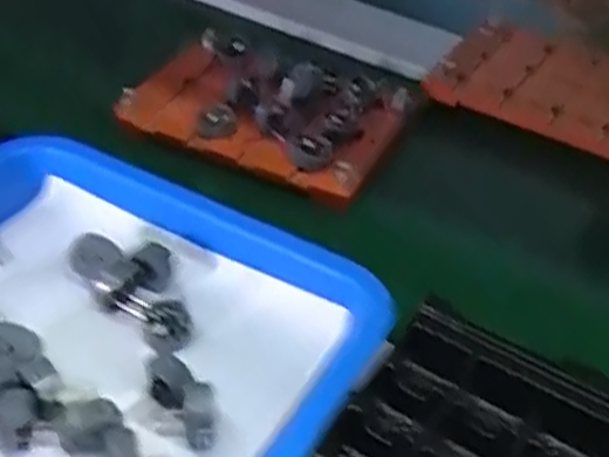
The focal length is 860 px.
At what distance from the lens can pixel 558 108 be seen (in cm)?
68.7

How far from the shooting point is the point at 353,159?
0.62 metres

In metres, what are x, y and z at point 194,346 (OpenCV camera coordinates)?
(-0.058, 0.063, 0.454)

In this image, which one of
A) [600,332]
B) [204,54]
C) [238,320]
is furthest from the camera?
[600,332]

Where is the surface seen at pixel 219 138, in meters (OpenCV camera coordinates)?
(-0.061, -0.064, 0.612)

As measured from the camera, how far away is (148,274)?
471mm

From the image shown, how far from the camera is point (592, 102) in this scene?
704 mm

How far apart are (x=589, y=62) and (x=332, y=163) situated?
0.970 feet

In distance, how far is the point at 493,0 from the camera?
1.02m

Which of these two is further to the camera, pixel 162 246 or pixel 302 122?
pixel 302 122

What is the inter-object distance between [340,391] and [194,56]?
390 mm

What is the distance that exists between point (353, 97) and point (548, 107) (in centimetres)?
15.7

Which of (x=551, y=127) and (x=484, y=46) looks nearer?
(x=551, y=127)

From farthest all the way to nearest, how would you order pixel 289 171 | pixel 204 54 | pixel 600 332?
1. pixel 600 332
2. pixel 204 54
3. pixel 289 171

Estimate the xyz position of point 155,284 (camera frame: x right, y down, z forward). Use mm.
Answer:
(-82, 31, 471)

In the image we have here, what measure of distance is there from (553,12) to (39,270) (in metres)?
0.72

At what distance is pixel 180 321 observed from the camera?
0.45 meters

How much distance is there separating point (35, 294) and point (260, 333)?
130 mm

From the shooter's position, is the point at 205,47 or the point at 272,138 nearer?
the point at 272,138

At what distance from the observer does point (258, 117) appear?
0.62m

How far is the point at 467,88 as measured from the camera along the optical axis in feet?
2.35

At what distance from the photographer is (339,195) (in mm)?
575

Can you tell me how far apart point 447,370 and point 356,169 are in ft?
0.65
